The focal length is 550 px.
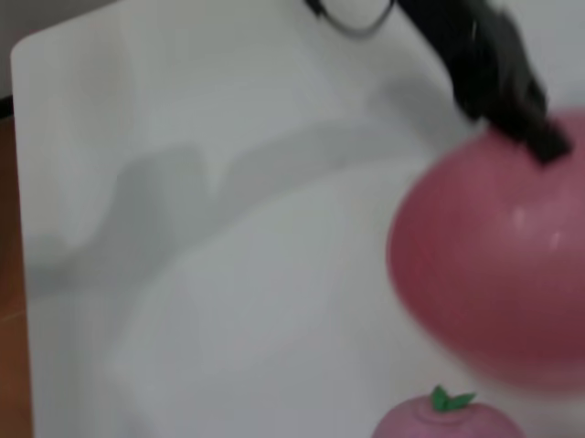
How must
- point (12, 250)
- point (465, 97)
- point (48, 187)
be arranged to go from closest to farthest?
point (465, 97) < point (48, 187) < point (12, 250)

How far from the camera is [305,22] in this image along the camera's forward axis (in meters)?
0.61

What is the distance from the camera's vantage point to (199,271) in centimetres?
43.6

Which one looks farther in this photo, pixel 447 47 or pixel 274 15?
pixel 274 15

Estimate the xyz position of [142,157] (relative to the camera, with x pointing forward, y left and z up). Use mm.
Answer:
(524, 148, 60)

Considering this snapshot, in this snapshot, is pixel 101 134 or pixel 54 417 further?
pixel 101 134

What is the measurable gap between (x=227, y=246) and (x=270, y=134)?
126 mm

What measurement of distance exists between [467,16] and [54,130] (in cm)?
41.9

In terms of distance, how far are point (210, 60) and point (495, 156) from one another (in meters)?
0.33

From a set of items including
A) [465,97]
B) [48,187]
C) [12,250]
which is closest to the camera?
[465,97]

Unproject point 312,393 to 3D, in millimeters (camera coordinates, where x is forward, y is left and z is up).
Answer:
(362, -9, -113)

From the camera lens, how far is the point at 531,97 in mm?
369

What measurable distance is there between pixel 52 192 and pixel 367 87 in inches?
12.27

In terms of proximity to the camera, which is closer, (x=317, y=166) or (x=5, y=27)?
(x=317, y=166)

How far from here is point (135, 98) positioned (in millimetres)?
579

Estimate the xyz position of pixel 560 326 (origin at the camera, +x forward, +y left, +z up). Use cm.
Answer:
(36.1, -16.9, -6.9)

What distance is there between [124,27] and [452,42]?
0.44 meters

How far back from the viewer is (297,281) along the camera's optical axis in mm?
416

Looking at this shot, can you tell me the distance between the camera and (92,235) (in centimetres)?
47.7

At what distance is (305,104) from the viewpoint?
53.1 centimetres

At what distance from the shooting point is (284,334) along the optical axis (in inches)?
15.40

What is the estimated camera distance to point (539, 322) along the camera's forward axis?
365mm

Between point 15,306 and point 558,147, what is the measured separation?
137.7 centimetres
